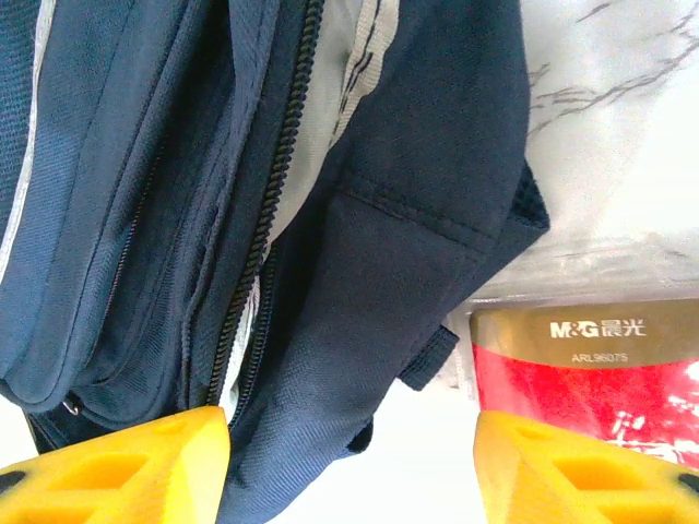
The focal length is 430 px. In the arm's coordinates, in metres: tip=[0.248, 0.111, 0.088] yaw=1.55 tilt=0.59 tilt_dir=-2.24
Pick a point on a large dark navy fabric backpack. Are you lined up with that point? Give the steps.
Large dark navy fabric backpack: pixel (258, 193)
Where the gripper would land: (439, 355)
Offset right in the picture: about -0.020 m
Offset up in the picture: about 0.052 m
Picture right, in the arm's axes = (cos(yaw), sin(yaw)) = (cos(1.55), sin(1.55)) = (0.021, 1.000)
Picture up, in the arm's axes = (-sin(yaw), cos(yaw)) = (-1.000, 0.021)
Move = offset right * picture right + offset up * picture up = -0.020 * (0.021, 1.000) + 0.052 * (-1.000, 0.021) = (-0.052, -0.019) m
Goal = tip + move = (0.248, 0.111) + (-0.052, -0.019) = (0.196, 0.092) m
Distance to move = sqrt((-0.052)^2 + (-0.019)^2) = 0.055 m
Lined up (within 0.02 m)? 0.055 >= 0.02, so no
